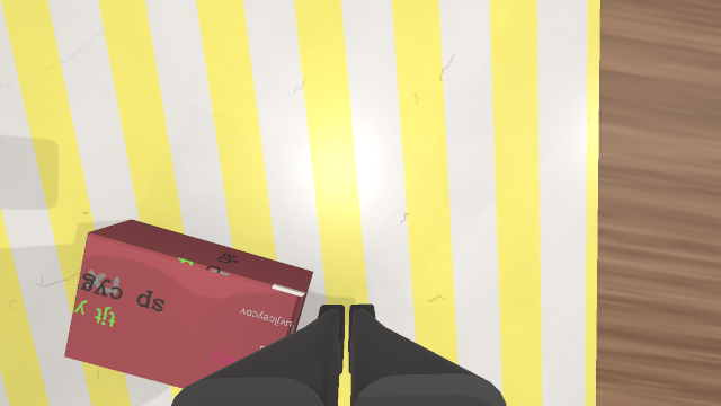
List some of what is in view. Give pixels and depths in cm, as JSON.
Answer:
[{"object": "box", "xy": [177, 303], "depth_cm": 11.5}]

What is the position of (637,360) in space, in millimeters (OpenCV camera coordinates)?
(114, 65, 145)

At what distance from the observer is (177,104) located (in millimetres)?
129

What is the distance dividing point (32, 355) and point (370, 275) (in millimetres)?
141

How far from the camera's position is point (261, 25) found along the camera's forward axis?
12.4 centimetres

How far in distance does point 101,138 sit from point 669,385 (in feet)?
0.806

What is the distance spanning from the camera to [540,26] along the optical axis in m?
0.124

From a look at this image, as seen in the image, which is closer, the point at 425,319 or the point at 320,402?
the point at 320,402

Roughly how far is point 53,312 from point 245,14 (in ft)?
0.453

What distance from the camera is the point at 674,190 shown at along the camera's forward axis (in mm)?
134

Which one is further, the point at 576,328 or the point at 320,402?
the point at 576,328

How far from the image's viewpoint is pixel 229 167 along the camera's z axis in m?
0.132

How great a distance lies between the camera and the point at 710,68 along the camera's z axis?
0.419 ft

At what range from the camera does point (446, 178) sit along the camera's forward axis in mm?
132

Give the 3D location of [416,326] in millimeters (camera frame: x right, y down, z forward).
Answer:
(22, 49, 141)

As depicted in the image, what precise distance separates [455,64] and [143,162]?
120mm

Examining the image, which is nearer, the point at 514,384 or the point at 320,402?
the point at 320,402

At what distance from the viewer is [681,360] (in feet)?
0.476
